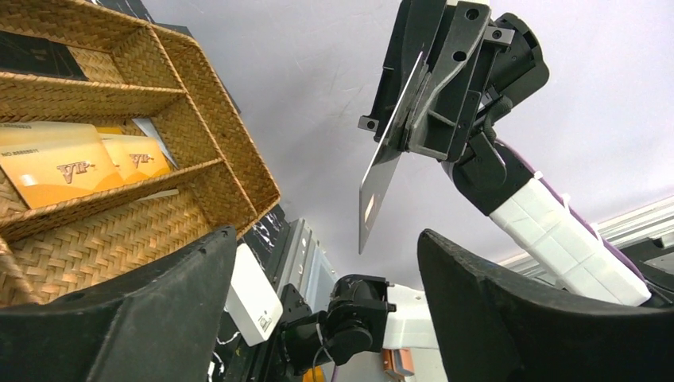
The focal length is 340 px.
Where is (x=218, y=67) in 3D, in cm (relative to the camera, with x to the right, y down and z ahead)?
(-19.1, -21.5, 58.0)

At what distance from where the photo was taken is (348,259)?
0.735 m

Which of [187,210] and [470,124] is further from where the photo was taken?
[187,210]

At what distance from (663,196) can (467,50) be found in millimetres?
693

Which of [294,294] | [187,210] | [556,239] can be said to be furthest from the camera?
[294,294]

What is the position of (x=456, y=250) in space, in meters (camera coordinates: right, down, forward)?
(0.041, 0.018, 0.112)

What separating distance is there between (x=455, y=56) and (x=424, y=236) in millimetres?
131

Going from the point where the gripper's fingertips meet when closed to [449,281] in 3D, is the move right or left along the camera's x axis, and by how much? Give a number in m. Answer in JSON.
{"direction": "right", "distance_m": 0.040}

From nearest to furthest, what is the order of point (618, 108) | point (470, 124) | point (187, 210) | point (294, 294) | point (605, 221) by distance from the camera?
point (470, 124)
point (187, 210)
point (294, 294)
point (618, 108)
point (605, 221)

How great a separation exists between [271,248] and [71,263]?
31.1cm

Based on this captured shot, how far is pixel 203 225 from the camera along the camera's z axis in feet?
1.339

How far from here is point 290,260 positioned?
577mm

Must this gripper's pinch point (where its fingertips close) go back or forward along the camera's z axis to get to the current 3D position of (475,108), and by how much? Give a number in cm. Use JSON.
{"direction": "forward", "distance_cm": 7.8}

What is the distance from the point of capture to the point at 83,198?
0.212 metres

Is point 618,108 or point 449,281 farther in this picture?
point 618,108

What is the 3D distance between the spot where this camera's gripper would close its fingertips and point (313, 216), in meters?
0.549

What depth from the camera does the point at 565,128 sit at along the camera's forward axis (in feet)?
1.927

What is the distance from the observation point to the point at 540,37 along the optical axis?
52.6 cm

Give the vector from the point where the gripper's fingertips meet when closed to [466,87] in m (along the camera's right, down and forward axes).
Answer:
(0.090, -0.087, 0.071)

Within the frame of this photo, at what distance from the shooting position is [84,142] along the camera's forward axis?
11.74 inches

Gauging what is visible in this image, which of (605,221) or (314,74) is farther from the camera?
(605,221)

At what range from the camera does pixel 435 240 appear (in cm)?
12.5

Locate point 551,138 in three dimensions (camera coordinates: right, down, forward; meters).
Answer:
(0.387, -0.098, 0.596)

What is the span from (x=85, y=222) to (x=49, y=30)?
0.185 meters

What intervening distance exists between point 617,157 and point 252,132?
65.6cm

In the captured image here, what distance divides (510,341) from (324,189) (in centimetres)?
59.8

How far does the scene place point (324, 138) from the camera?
622 millimetres
